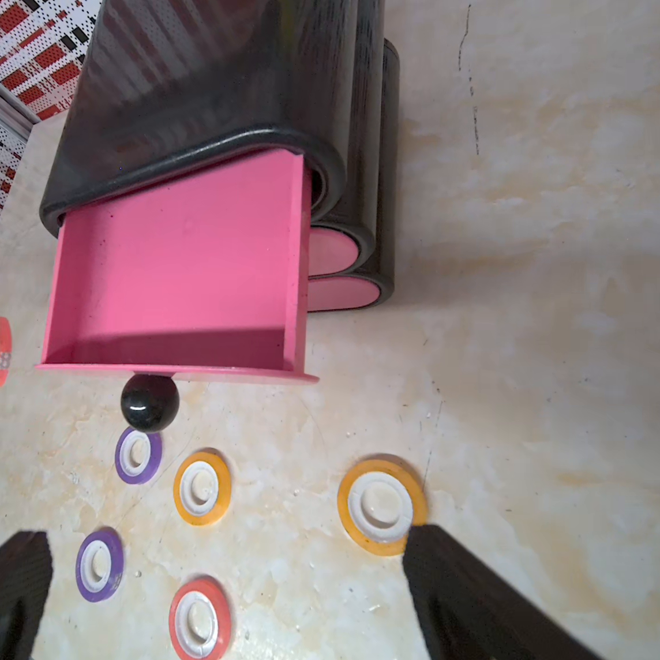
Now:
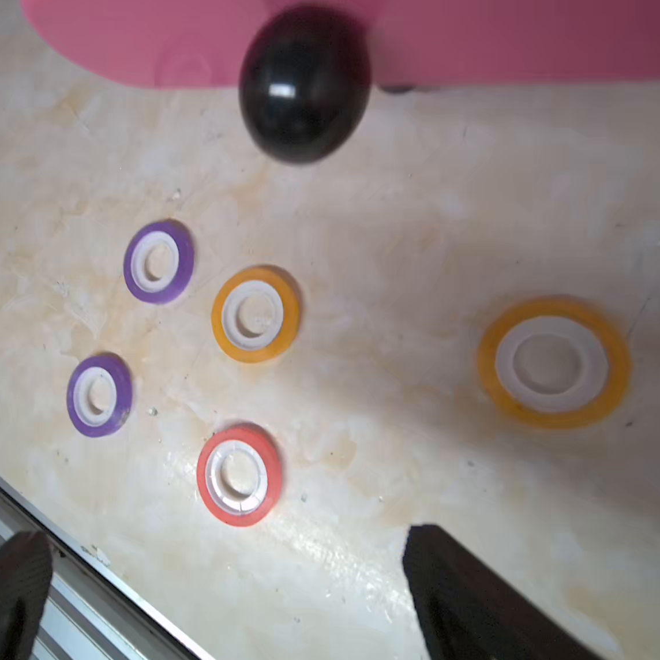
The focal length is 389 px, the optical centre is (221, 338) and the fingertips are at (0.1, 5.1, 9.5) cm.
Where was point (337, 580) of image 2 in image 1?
out of view
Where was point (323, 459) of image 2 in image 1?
[257, 599]
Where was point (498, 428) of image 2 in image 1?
[362, 559]
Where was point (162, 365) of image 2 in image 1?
[144, 533]
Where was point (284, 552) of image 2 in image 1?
out of view
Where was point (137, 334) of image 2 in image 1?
[126, 509]
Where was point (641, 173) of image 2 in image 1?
[410, 371]
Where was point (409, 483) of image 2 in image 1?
[315, 612]
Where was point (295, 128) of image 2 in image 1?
[147, 420]
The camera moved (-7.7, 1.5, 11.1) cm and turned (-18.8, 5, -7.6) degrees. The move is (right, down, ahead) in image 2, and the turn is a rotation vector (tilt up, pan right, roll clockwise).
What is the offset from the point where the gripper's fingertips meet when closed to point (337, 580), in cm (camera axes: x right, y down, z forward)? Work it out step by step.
Match in image 1: out of view, so can't triangulate
Depth by eye ≈ 21.3 cm
Right of the camera ≈ 6.4 cm
Down from the camera ≈ 12.4 cm
Offset = (right, down, depth) - fingertips = (6.4, 12.4, 21.3) - (0.1, 5.1, 9.5) = (6.3, 7.3, 11.8) cm
Between the fingers? no
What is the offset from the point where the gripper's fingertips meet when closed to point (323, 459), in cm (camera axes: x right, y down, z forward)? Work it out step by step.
Match in image 1: (257, 599)
Lens distortion: small
Corrected for the turn = (257, 599) rotated by (18.8, -5, 7.6) degrees = (198, 443)
Shift in x = 198 - 323 = -125 px
Pixels from centre = 198 - 221 = -23 px
Depth = (focal length * move right - pixels from centre * move ahead) / shift = (389 * (-7.7) - (-23) * 11.1) / (-125) = (-2995.3 - (-255.3)) / (-125) = -2740 / (-125) = 21.9 cm
Right of the camera ≈ 5.8 cm
Down from the camera ≈ 6.4 cm
Offset = (right, down, depth) - fingertips = (5.8, 6.4, 21.9) - (0.1, 5.1, 9.5) = (5.7, 1.3, 12.4) cm
Between the fingers? no
